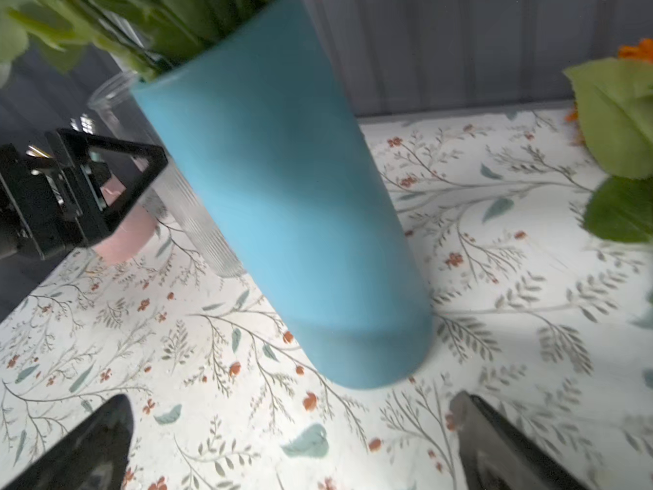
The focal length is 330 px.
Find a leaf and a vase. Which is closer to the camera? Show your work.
Leaf: at (311, 445), depth ≈ 21.9 cm
Vase: at (250, 114), depth ≈ 11.0 cm
Comparison: 11.0 < 21.9
Answer: vase
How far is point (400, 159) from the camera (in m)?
0.376
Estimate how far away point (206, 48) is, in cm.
10.2
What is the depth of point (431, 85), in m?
0.423
